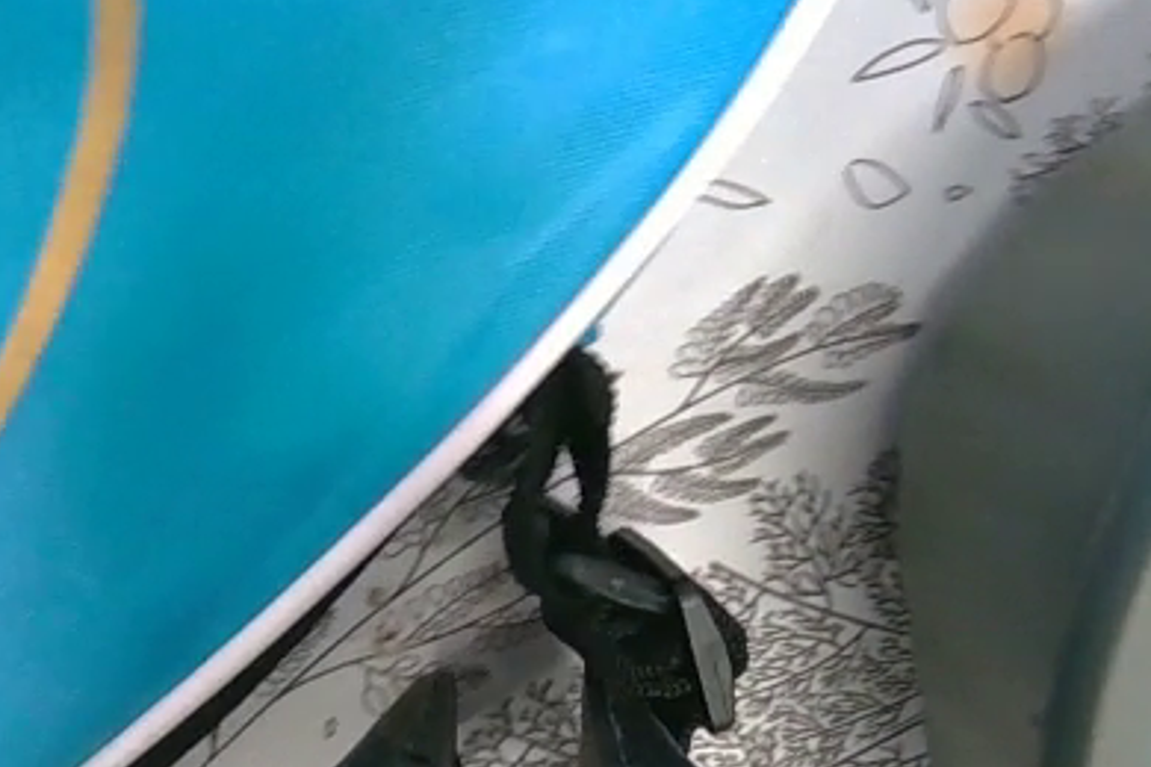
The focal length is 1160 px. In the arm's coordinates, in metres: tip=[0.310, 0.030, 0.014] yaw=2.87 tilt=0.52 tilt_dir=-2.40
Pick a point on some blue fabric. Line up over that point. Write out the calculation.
Blue fabric: at (438, 51)
Where the gripper would land: (503, 675)
Error right in the image ≈ -0.012 m
Error up in the image ≈ 0.077 m
Image right, in the arm's axes = (cos(yaw), sin(yaw)) = (cos(2.87), sin(2.87)) = (-0.963, 0.268)
Image up, in the arm's axes = (-sin(yaw), cos(yaw)) = (-0.268, -0.963)
Move = error right × image right + error up × image up = -0.012 × (-0.963, 0.268) + 0.077 × (-0.268, -0.963) = (-0.009, -0.077) m
New position = tip + move = (0.310, 0.030) + (-0.009, -0.077) = (0.301, -0.047) m
Length of the move = √((-0.009)² + (-0.077)²) = 0.078 m
Lined up to begin with (within 0.02 m)? 0.078 ≥ 0.02, so no
